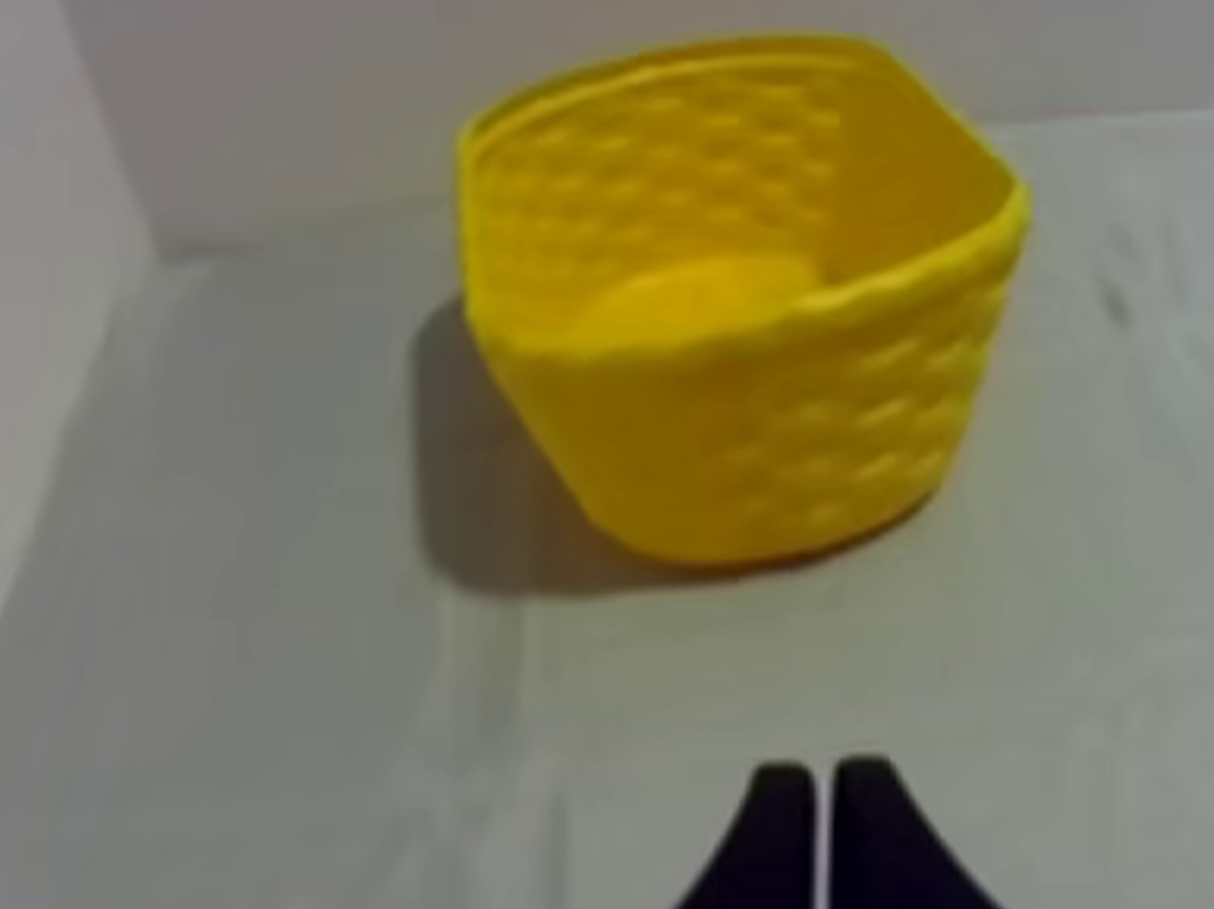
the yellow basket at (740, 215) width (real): 17.0 cm
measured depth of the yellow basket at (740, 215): 56.4 cm
